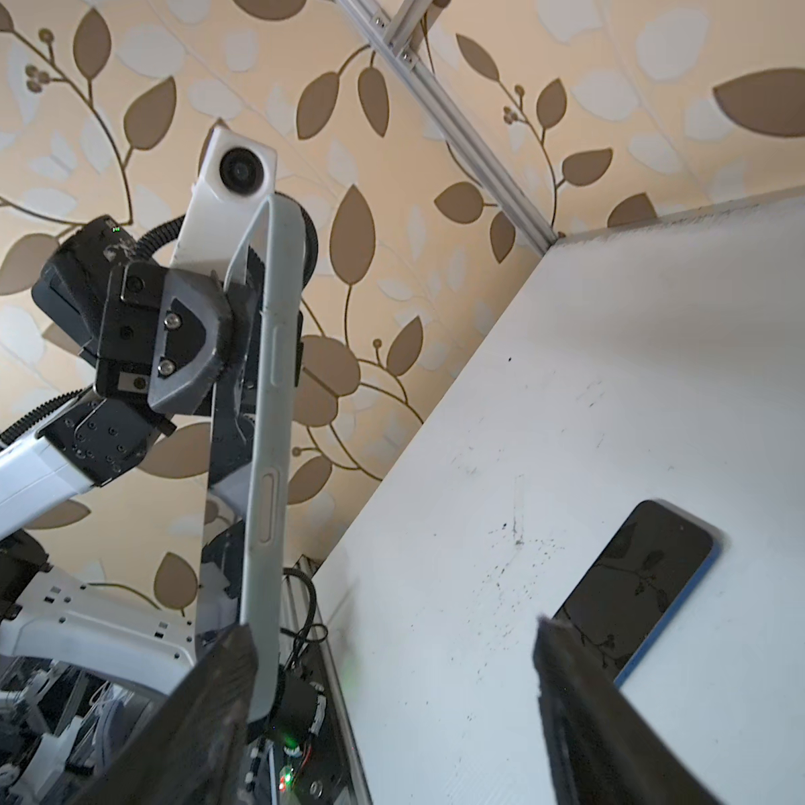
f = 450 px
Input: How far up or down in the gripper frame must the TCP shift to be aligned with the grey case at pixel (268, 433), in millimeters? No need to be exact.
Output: up 21
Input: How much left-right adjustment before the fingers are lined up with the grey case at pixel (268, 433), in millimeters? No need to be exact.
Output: left 35
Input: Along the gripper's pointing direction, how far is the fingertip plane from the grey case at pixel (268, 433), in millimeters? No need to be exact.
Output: 47
